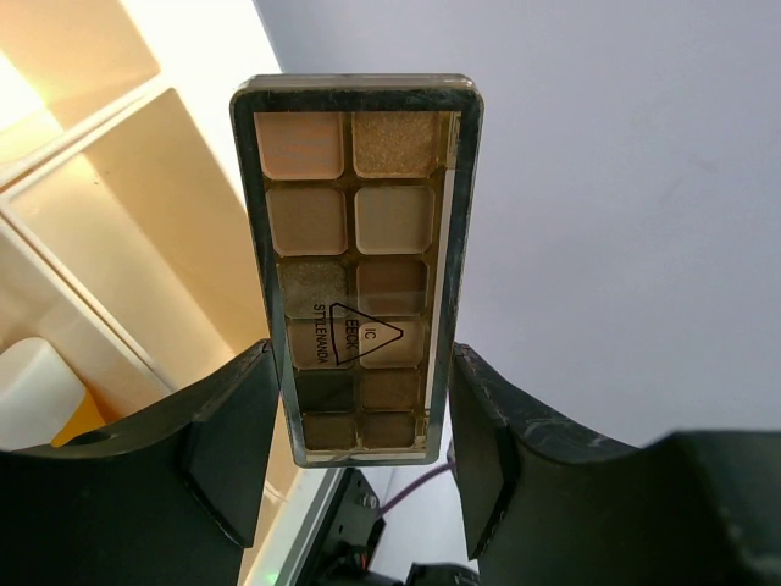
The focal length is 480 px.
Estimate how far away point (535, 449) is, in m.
0.068
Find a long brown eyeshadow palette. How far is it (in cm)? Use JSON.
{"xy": [356, 161], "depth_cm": 10.4}
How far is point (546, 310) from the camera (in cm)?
48.2
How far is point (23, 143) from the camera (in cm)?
17.8
